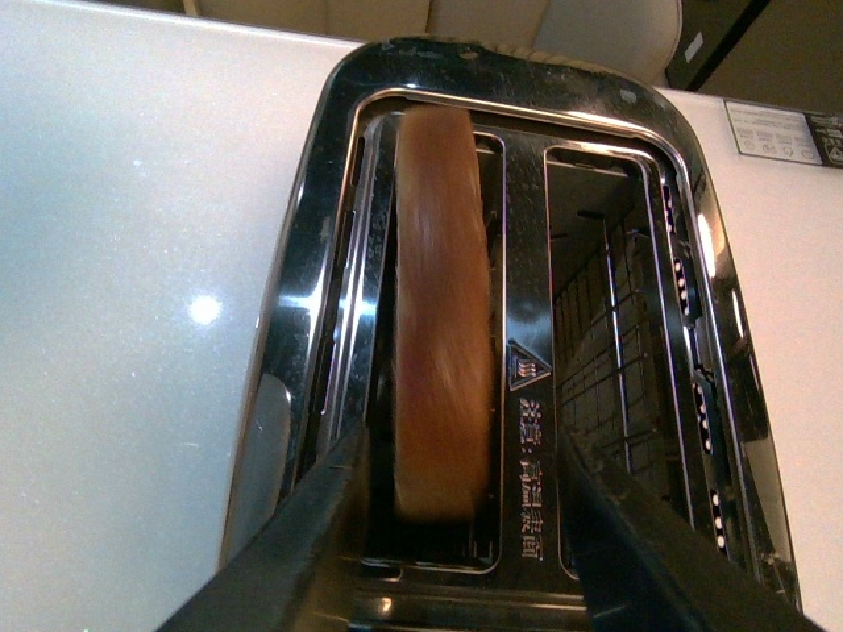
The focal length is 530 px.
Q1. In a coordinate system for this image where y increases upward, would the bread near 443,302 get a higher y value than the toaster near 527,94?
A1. no

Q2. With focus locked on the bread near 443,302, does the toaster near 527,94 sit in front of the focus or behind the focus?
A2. behind the focus

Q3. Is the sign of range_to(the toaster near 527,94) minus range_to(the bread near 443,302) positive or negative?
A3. positive

